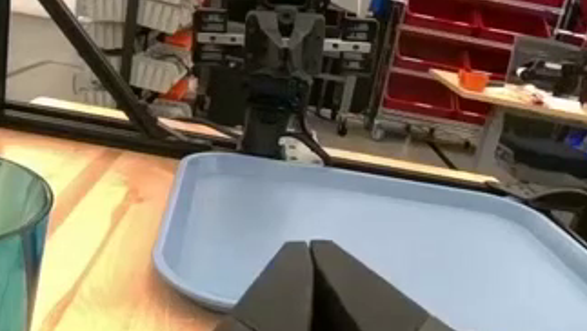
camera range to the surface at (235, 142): 77 centimetres.
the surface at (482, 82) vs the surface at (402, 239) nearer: The surface at (402, 239).
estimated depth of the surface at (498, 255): 63 centimetres.
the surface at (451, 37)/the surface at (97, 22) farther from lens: The surface at (451, 37).
